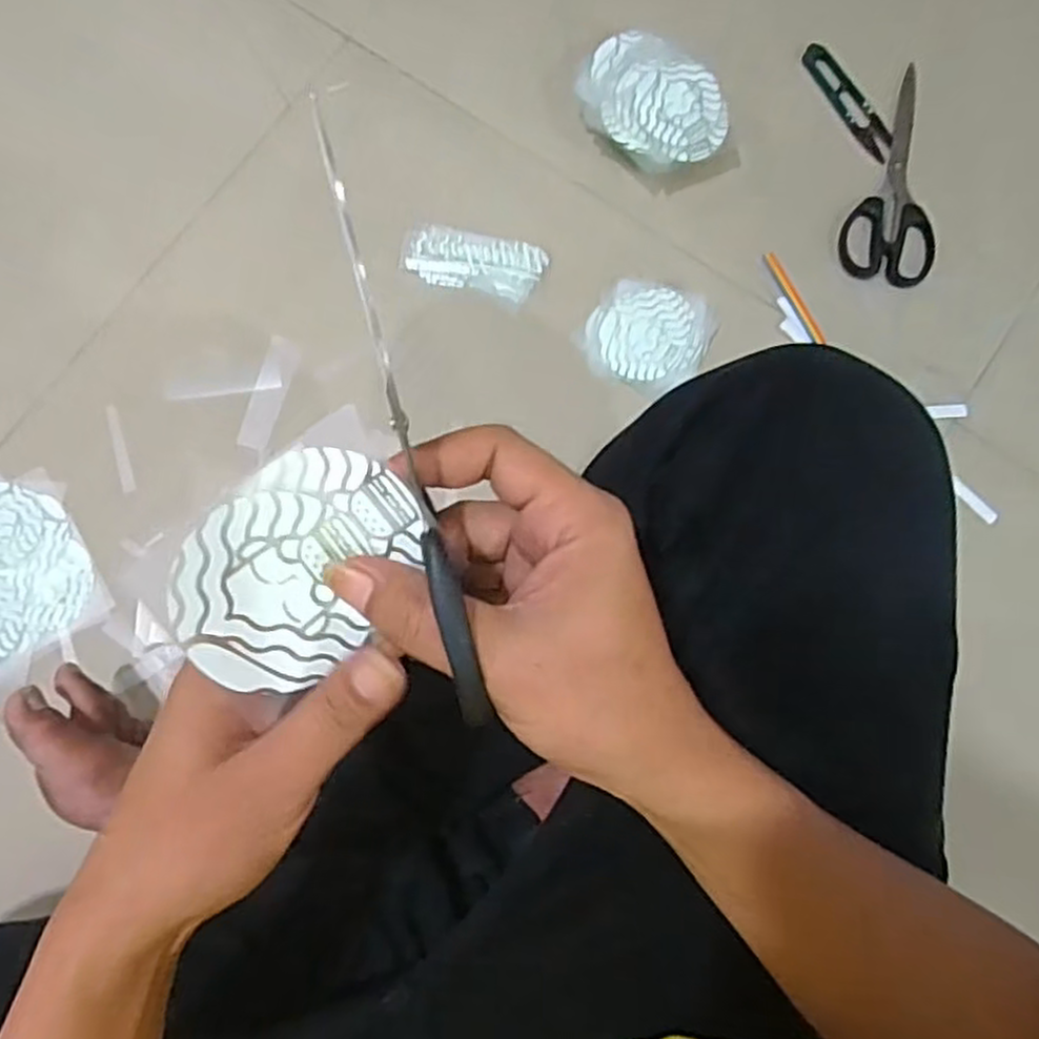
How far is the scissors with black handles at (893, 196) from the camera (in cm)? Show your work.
Edges: (915, 69), (837, 256)
Real size ≈ 16.9 cm
Apparent size = √((915 − 837)² + (256 − 69)²) = 203 px
Focal length ≈ 780 px
Distance from the camera = focal length × real size / apparent size = 780 × 16.9 / 203 = 64.9 cm
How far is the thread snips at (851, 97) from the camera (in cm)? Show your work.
Edges: (806, 46), (887, 154)
Real size ≈ 11.4 cm
Apparent size = √((887 − 806)² + (154 − 46)²) = 135 px
Distance from the camera = focal length × real size / apparent size = 780 × 11.4 / 135 = 65.9 cm
